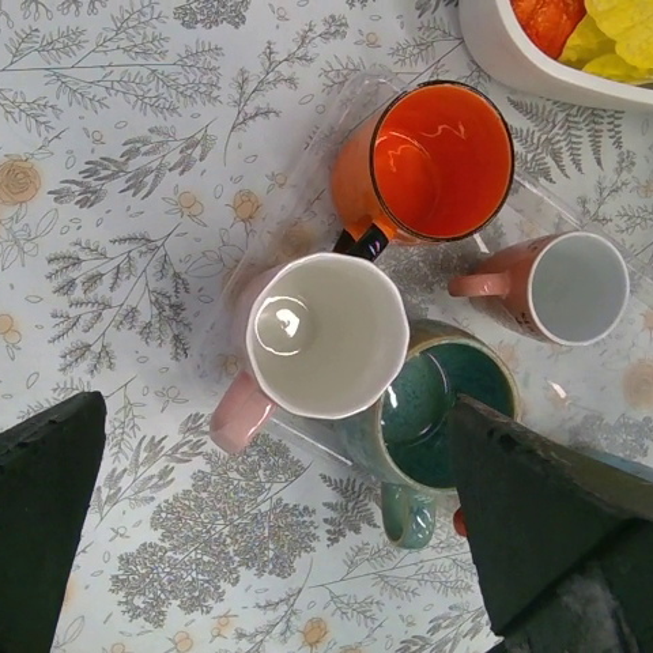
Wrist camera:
The left/right displacement of the orange mug at (423, 166) relative to the tool tip is 0.101 metres to the right.
Along the gripper's pointing direction, the orange mug at (423, 166) lies ahead of the fingertips by 0.265 metres.
